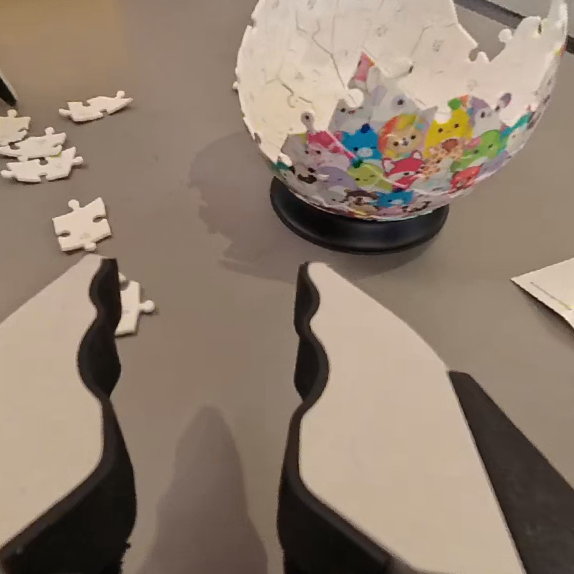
depth of the spot at pixel x=112, y=318
Answer: 5 inches.
If I'm looking through this camera, how far away is the spot at pixel x=220, y=87?
Answer: 14 inches.
what's the real distance the spot at pixel x=329, y=139 to the spot at pixel x=545, y=402
Answer: 5 inches.
Where along the depth axis is the spot at pixel x=306, y=525, counting from the camera?
Answer: 3 inches.
What's the z-distance of the spot at pixel x=428, y=454 from the camera?
Answer: 3 inches.
need distance the spot at pixel x=220, y=87 to the spot at pixel x=428, y=454
Answer: 13 inches.
the depth at the spot at pixel x=348, y=145?
Answer: 8 inches.
